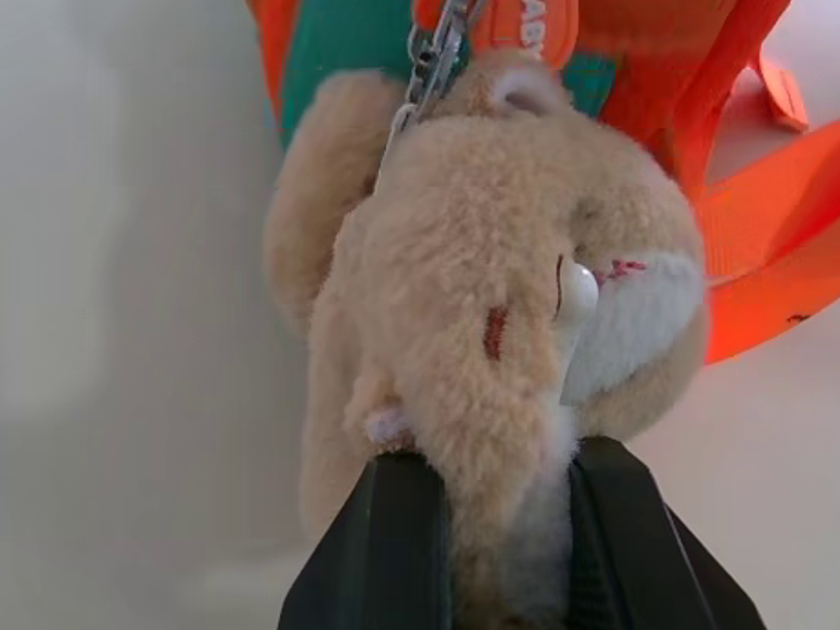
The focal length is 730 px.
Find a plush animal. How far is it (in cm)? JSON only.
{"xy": [498, 304], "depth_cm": 8.1}
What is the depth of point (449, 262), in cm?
8.2
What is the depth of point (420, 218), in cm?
8.5
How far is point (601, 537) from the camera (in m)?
0.069
